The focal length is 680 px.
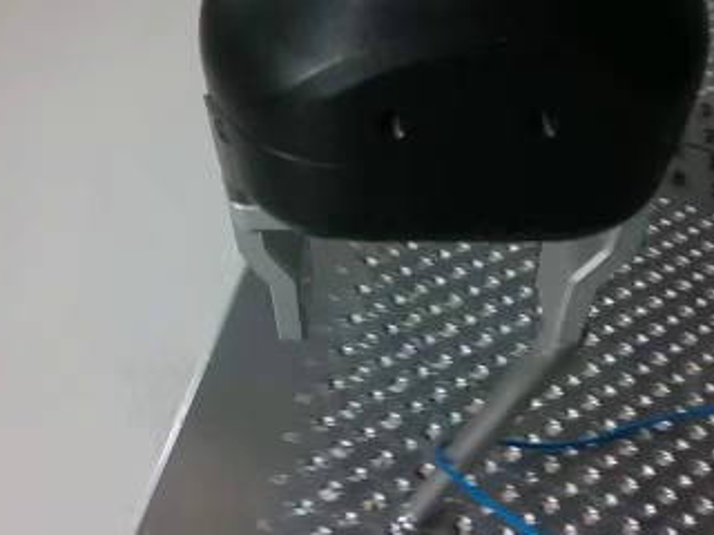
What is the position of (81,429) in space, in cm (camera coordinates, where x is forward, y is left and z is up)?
(29.6, 11.9, -7.0)

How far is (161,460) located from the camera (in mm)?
292

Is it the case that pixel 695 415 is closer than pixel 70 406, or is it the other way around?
pixel 70 406

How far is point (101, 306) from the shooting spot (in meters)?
0.334

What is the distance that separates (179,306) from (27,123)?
0.155 meters

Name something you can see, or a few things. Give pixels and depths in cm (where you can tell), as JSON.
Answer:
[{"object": "upright post", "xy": [480, 431], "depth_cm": 22.2}, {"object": "blue cable", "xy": [616, 431]}]

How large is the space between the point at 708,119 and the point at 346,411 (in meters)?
0.385

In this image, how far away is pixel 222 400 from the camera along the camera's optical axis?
0.312 metres

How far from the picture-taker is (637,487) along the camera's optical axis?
1.065ft

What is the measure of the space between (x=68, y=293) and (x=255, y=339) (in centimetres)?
9.3

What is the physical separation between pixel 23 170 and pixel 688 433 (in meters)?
0.382

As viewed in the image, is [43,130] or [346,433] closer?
[346,433]

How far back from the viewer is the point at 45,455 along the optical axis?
286 millimetres

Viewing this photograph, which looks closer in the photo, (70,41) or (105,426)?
(105,426)

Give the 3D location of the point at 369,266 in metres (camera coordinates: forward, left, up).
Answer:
(0.375, -0.007, 0.001)

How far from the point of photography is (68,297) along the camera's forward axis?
334 mm

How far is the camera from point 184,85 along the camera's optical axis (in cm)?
44.5

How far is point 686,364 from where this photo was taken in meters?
0.376
